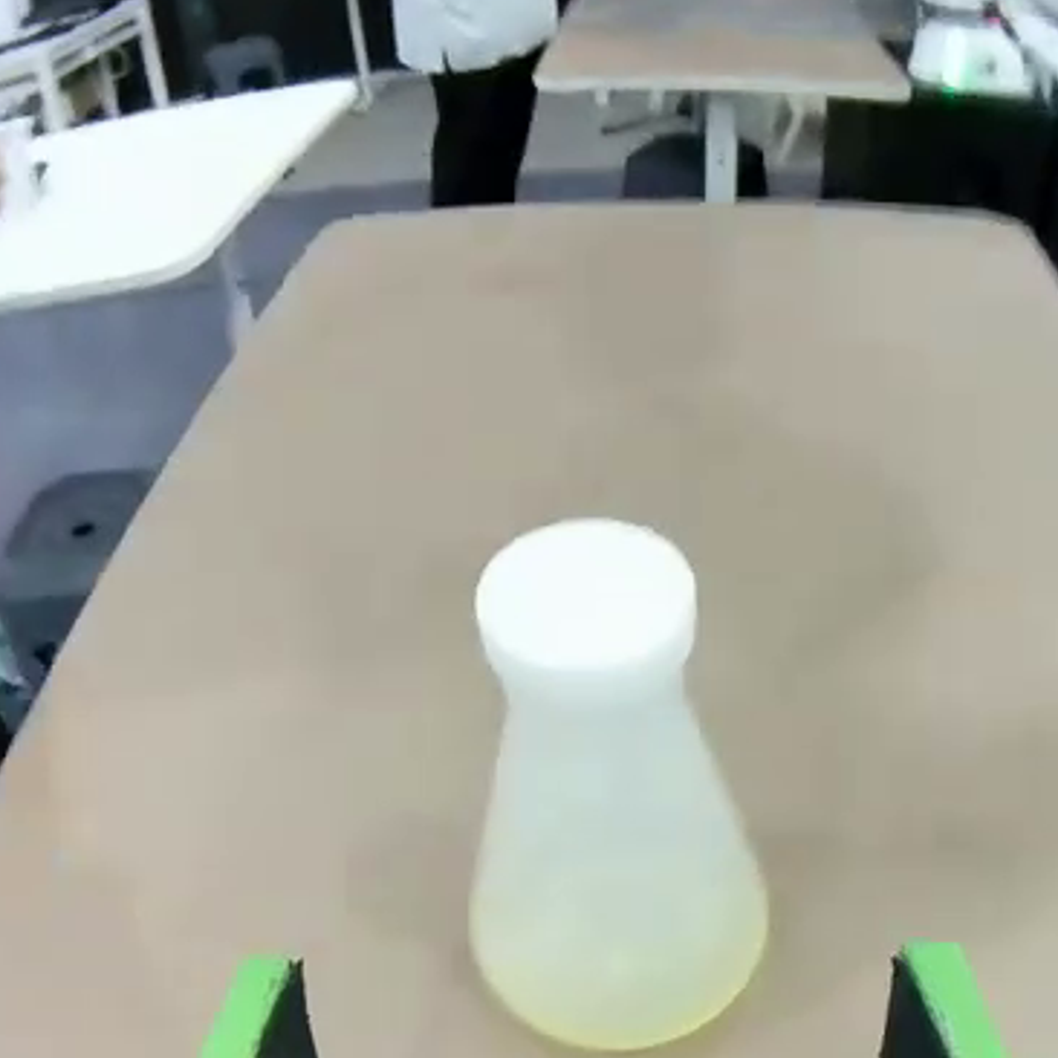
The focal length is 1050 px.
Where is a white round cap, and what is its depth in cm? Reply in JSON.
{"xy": [585, 599], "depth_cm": 23.6}
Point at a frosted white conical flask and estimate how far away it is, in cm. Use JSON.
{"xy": [617, 894], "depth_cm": 27.9}
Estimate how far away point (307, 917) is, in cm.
37.5
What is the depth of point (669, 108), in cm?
345.1
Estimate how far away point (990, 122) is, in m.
1.546
